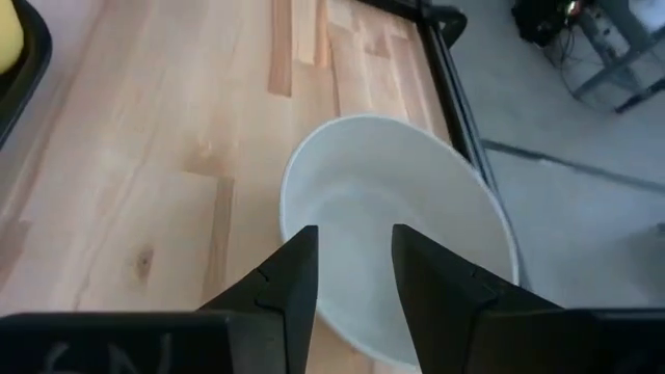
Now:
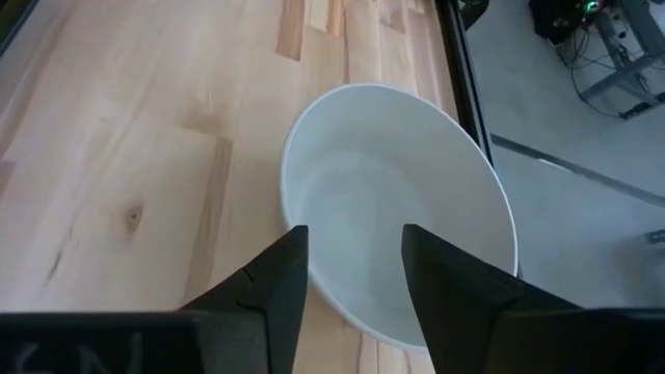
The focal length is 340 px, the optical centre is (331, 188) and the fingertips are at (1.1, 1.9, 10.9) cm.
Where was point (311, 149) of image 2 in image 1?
[309, 179]
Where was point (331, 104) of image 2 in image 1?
[325, 139]
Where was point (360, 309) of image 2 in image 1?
[366, 336]
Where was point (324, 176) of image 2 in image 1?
[323, 204]
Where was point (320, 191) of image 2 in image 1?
[321, 219]
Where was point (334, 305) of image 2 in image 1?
[340, 334]
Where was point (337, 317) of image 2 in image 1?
[345, 346]
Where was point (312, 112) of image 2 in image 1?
[307, 149]
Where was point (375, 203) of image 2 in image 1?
[374, 227]
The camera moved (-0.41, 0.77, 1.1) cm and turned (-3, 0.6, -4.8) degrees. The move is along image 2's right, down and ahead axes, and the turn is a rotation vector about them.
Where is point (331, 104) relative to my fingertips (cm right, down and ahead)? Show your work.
In image 1: (325, 139)
Lens distortion: small
Without the rotation = (325, 139) rotated by (3, -0.6, 4.8) degrees = (326, 120)
Parallax in y = 120 - 104 = 16 px
Pixels from centre = 120 - 188 = -68 px
Depth = (focal length * move down - pixels from centre * move ahead) / parallax = (340 * 0.77 - (-68) * 1.1) / 16 = (261.8 - (-74.8)) / 16 = 336.6 / 16 = 21.0 cm
Right of the camera = (x - centre x) * depth / focal length = (331 - 331) * 21.0 / 340 = 0.0 cm
Down from the camera = (y - centre y) * depth / focal length = (104 - 188) * 21.0 / 340 = -5.2 cm
From the fingertips = (right, down, depth) - fingertips = (0.0, -5.2, 21.0) - (1.1, 1.9, 10.9) = (-1.1, -7.1, 10.1) cm
Between the fingers? no
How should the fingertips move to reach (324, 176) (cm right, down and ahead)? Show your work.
In image 1: (323, 204)
Lens distortion: small
Without the rotation = (323, 204) rotated by (3, -0.6, 4.8) degrees = (319, 185)
Parallax in y = 185 - 176 = 9 px, too small to triangulate
Depth by eye: about 25.2 cm
Right of the camera = (x - centre x) * depth / focal length = (324 - 331) * 25.2 / 340 = -0.5 cm
Down from the camera = (y - centre y) * depth / focal length = (176 - 188) * 25.2 / 340 = -0.9 cm
From the fingertips = (right, down, depth) - fingertips = (-0.5, -0.9, 25.2) - (1.1, 1.9, 10.9) = (-1.6, -2.8, 14.3) cm
Between the fingers? no
